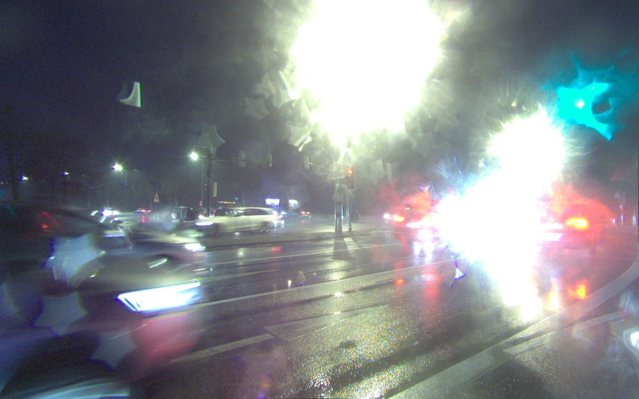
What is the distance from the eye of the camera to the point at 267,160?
3177 cm

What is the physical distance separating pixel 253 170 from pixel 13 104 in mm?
39144

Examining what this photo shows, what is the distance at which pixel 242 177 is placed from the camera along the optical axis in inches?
2403

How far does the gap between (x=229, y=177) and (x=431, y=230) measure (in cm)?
5532

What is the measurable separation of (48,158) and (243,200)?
36820mm

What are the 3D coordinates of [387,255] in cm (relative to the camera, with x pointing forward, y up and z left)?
(920, -143, -185)

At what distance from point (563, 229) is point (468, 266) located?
404 cm

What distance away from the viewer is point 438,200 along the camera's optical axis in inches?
447

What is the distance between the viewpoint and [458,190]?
37.1 ft

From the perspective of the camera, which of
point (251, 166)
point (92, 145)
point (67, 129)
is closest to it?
point (92, 145)

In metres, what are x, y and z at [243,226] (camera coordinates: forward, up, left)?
(17.69, -1.29, 4.23)

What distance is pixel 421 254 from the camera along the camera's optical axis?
30.7ft

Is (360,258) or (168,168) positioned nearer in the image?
(360,258)

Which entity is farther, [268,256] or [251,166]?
[251,166]

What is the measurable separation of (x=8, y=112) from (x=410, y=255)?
101 feet

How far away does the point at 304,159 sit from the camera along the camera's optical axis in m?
33.4

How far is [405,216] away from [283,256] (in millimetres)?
4480

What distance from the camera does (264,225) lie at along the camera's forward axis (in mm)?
18551

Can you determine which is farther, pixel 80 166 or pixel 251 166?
pixel 251 166

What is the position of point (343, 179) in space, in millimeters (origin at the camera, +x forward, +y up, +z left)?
(17303, 1146, -1140)

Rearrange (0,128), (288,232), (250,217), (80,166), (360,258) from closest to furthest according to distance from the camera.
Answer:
(360,258) < (288,232) < (250,217) < (0,128) < (80,166)

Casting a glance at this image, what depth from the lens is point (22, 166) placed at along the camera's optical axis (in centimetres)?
2596

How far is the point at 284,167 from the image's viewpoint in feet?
179
